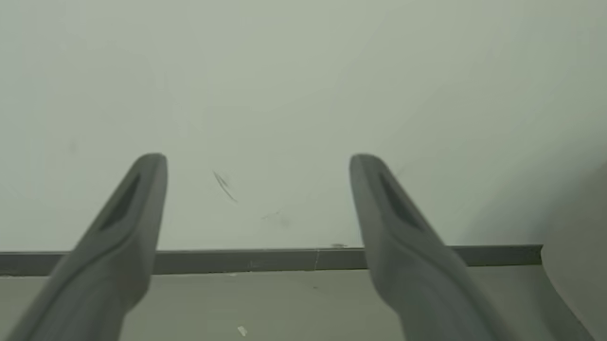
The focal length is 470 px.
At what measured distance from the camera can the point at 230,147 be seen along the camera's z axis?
61.3cm

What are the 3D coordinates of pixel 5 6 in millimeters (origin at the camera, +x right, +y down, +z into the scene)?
(-322, -175, 458)

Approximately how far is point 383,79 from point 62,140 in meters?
0.412

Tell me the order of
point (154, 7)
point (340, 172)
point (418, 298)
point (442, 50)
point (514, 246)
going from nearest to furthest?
1. point (418, 298)
2. point (154, 7)
3. point (442, 50)
4. point (340, 172)
5. point (514, 246)

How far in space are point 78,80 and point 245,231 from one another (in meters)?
0.324

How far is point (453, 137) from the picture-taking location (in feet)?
2.162

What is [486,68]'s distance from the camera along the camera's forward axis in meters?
0.599

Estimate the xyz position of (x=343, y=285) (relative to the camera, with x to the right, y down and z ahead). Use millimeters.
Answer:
(61, 174, 756)

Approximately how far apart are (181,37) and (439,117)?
354mm

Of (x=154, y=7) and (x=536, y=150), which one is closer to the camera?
(x=154, y=7)

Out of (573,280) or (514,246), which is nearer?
(573,280)

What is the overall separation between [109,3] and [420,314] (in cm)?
50.4

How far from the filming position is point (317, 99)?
59.0 cm

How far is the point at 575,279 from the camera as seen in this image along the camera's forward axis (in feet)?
2.046

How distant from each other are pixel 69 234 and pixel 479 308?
2.270 ft

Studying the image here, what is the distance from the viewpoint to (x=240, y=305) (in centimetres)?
70.1

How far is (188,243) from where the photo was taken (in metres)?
0.706

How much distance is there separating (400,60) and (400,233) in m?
0.523

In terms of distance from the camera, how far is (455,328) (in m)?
0.069

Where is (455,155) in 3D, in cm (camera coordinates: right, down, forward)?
(21.6, -2.3, 67.9)

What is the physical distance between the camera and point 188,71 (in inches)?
21.22

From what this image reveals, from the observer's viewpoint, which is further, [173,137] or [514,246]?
[514,246]

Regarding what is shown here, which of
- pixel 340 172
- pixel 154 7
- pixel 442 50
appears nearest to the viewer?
pixel 154 7
